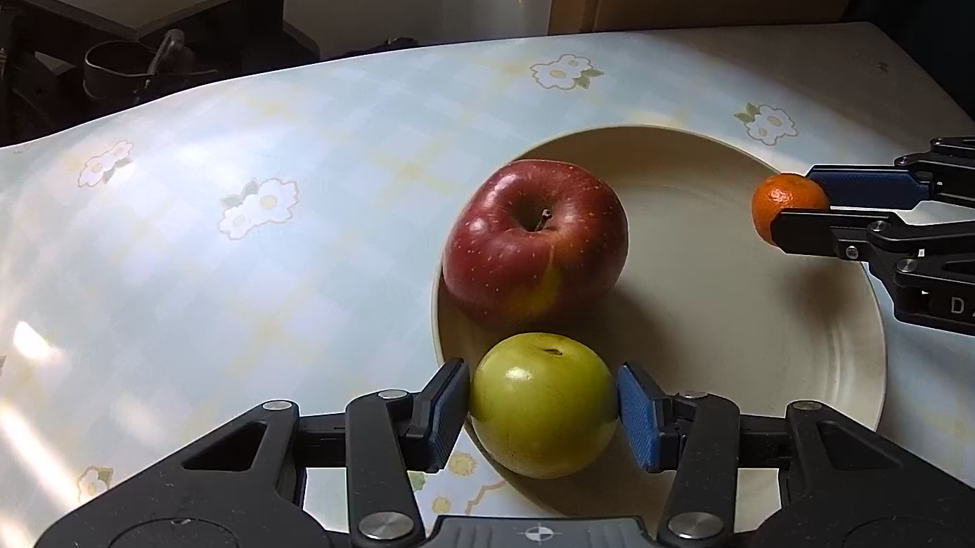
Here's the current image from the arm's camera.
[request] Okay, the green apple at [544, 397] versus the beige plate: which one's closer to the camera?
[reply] The green apple
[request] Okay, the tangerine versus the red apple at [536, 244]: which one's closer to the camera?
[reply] The red apple
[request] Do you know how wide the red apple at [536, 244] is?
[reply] 2.6 inches
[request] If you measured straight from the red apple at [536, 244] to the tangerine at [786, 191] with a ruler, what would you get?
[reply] 4.5 inches
